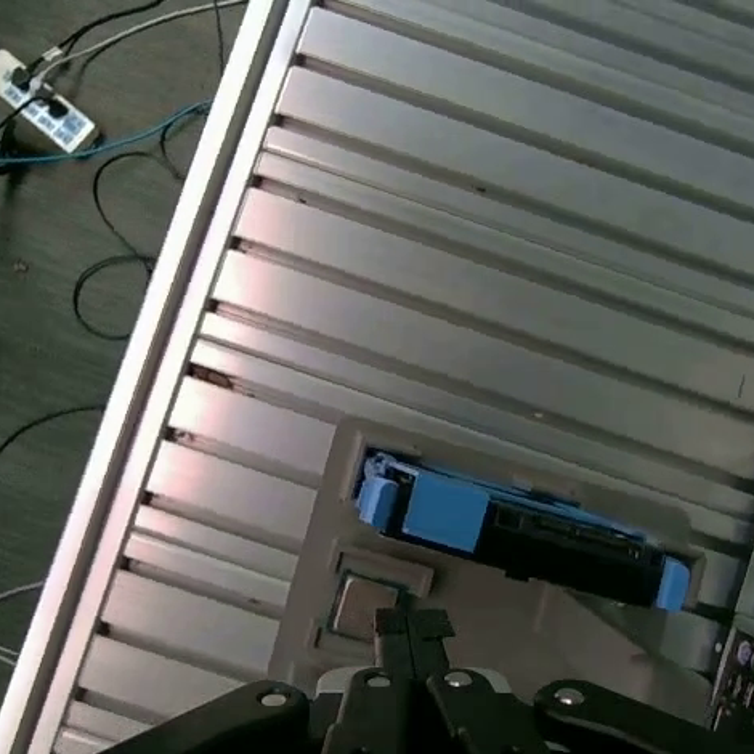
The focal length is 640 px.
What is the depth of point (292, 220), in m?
0.39
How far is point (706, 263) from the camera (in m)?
0.39
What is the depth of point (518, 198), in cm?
39.2
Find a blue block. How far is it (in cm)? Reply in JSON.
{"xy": [446, 509], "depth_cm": 21.8}
